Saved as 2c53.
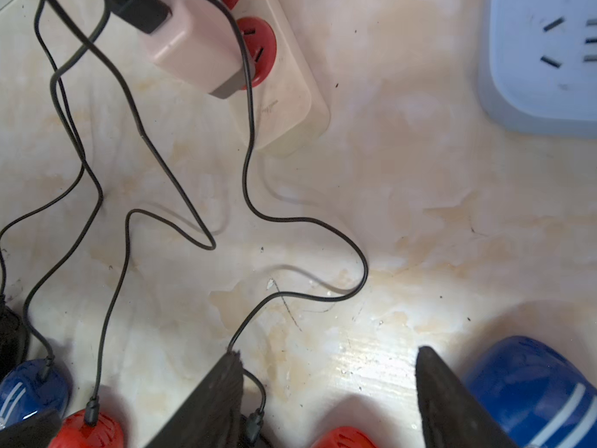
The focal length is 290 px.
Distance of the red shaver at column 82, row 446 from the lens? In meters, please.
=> The depth is 0.233 m.
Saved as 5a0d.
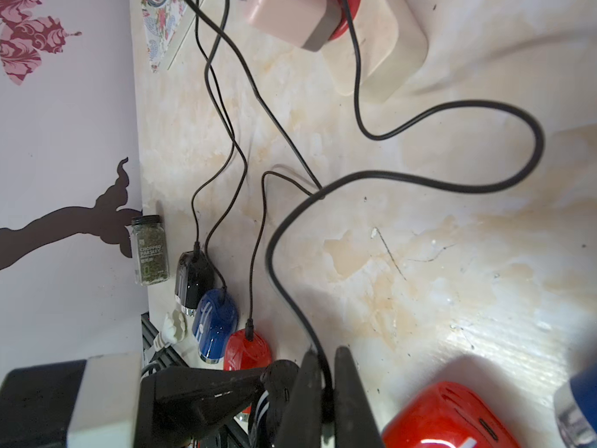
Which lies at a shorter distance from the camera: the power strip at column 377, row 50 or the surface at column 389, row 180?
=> The closer one is the power strip at column 377, row 50.
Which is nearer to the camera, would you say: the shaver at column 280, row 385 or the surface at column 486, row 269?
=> The surface at column 486, row 269 is nearer.
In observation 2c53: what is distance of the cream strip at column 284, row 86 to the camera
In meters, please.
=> I'd estimate 0.151 m.
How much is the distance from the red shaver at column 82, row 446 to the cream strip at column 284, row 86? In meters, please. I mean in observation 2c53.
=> The distance is about 0.268 m.
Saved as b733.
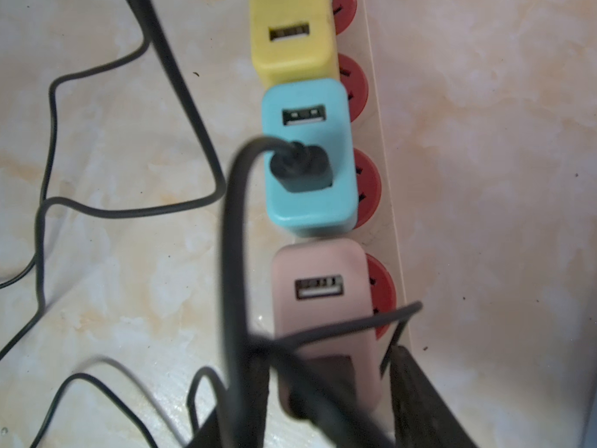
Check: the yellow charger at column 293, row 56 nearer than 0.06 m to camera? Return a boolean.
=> False
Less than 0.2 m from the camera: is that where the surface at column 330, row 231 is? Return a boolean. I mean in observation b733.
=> True
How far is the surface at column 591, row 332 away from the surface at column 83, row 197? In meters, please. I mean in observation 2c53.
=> I'd say 0.350 m.
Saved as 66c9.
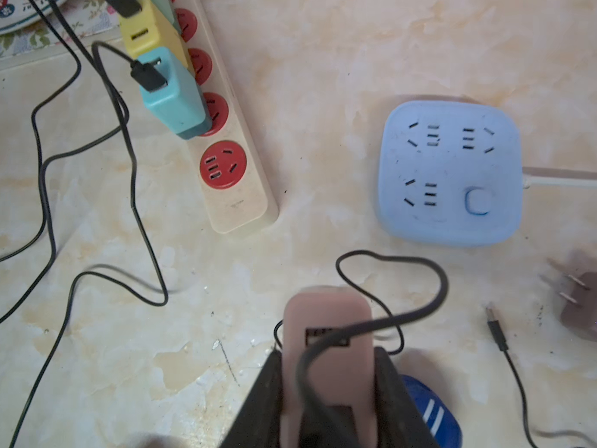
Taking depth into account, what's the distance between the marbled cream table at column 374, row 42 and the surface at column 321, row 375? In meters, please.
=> Somewhere around 0.274 m.
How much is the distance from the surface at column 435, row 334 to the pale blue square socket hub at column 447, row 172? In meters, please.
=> roughly 0.110 m
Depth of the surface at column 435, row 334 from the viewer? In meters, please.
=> It's 0.208 m away.
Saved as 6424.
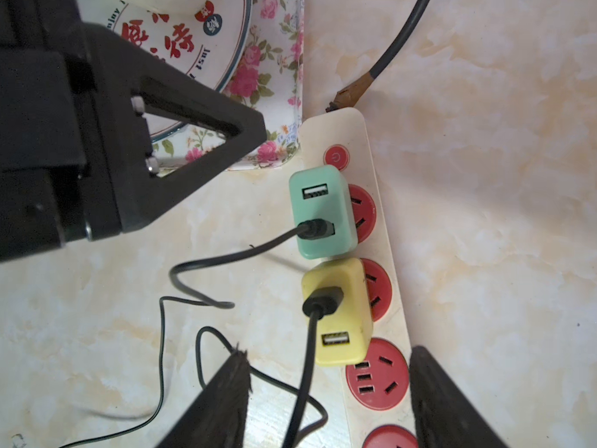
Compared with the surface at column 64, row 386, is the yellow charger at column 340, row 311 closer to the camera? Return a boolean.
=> True
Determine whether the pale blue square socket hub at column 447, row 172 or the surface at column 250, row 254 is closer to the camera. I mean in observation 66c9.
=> Going with the pale blue square socket hub at column 447, row 172.
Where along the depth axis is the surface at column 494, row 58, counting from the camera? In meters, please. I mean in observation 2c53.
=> 0.109 m or so.
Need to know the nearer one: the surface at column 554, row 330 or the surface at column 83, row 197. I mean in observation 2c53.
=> The surface at column 554, row 330 is in front.
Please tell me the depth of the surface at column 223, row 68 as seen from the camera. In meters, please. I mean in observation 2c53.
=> Maybe 0.134 m.
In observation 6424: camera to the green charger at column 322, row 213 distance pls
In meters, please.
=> Estimated at 0.139 m.
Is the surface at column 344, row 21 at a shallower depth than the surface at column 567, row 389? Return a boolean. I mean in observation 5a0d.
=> False
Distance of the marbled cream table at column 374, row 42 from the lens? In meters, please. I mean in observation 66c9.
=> The depth is 0.259 m.
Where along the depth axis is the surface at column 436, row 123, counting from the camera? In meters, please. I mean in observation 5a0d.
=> The surface at column 436, row 123 sits about 0.146 m away.
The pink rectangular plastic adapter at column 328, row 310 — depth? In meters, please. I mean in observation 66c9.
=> The depth is 0.084 m.
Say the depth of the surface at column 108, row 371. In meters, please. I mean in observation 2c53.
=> 0.260 m.
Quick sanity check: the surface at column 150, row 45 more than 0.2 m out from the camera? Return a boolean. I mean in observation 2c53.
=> False
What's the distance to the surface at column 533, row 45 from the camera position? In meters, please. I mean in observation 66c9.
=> About 0.229 m.
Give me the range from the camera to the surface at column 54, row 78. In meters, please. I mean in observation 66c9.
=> Maybe 0.316 m.
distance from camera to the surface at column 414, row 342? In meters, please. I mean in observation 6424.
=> Maybe 0.199 m.
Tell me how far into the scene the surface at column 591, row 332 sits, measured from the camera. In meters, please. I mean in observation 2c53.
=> 0.125 m or so.
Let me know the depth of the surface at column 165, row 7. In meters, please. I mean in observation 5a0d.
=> It's roughly 0.423 m from the lens.
